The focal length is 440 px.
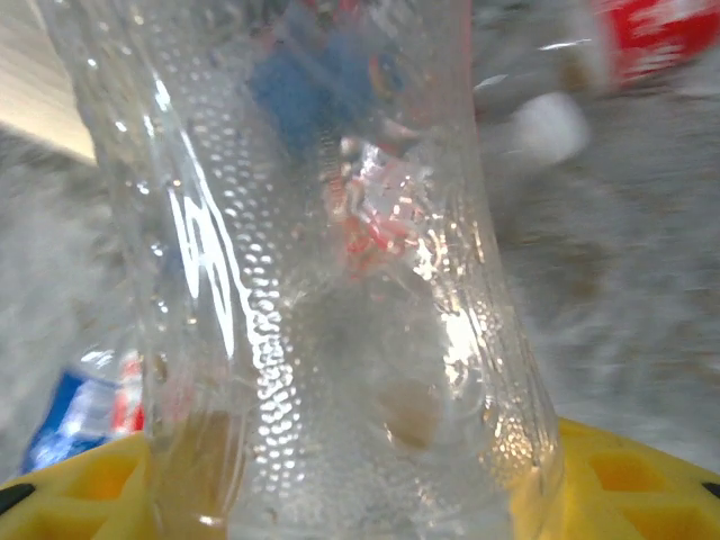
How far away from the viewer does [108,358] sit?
36.7 cm

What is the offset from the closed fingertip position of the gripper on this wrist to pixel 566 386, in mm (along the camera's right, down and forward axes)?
(97, 20, 116)

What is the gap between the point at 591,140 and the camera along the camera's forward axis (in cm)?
23.5

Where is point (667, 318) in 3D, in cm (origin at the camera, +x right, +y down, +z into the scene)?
(14.0, 2.2, 19.8)

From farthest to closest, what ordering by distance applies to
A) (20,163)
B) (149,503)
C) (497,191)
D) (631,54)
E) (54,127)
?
(20,163) > (54,127) > (497,191) > (631,54) > (149,503)

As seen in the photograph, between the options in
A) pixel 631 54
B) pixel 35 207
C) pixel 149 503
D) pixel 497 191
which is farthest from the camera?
pixel 35 207

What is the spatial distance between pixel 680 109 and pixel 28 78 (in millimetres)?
424

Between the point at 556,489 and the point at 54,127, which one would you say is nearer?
the point at 556,489

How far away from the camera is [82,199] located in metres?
0.45

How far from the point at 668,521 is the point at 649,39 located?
211 millimetres

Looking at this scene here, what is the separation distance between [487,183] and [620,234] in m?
0.07

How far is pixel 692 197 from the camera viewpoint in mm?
206

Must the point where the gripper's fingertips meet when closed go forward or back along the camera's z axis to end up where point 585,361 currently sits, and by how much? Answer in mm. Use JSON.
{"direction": "forward", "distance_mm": 116}

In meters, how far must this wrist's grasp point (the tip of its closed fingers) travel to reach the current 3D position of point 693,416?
0.17

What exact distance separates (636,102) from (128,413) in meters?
0.33

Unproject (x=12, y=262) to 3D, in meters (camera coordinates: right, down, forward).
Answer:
(-0.389, -0.009, 0.484)

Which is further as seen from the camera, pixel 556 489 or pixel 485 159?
pixel 485 159

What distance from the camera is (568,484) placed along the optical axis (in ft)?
0.21

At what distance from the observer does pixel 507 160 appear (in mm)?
253

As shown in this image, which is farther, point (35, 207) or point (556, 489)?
point (35, 207)

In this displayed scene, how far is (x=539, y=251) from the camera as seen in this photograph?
23.2cm

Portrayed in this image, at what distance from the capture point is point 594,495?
0.06 metres

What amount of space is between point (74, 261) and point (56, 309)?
4.9 centimetres

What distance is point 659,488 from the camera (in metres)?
0.06

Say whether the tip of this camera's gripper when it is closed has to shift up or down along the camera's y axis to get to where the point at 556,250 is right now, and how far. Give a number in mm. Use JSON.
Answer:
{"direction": "up", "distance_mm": 46}

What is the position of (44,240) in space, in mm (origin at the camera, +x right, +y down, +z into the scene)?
(-340, -32, 466)

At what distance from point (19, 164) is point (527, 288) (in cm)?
61.6
